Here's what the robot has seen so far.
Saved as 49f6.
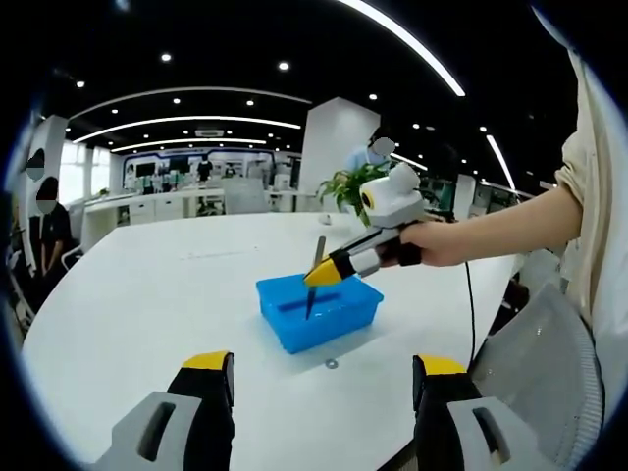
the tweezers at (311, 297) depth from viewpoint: 0.3 m.
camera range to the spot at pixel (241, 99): 3.0 m.
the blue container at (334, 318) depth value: 0.3 m.
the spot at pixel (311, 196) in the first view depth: 3.0 m.
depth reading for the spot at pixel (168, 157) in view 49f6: 3.6 m.
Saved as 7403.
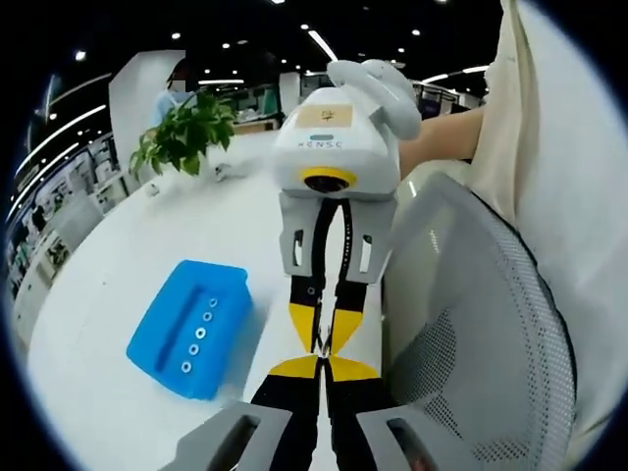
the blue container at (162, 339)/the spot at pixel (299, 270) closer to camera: The spot at pixel (299, 270).
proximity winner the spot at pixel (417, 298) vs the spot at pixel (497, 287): The spot at pixel (497, 287).
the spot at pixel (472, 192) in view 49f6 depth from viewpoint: 4.1 m.
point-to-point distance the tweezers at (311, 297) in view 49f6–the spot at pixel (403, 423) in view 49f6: 0.2 m.
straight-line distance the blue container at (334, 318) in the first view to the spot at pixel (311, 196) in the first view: 2.9 m.
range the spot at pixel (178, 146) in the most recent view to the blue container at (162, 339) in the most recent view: 0.5 m.
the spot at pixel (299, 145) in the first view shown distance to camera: 4.6 m.
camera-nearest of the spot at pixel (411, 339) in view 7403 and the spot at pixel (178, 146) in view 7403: The spot at pixel (411, 339) in view 7403.
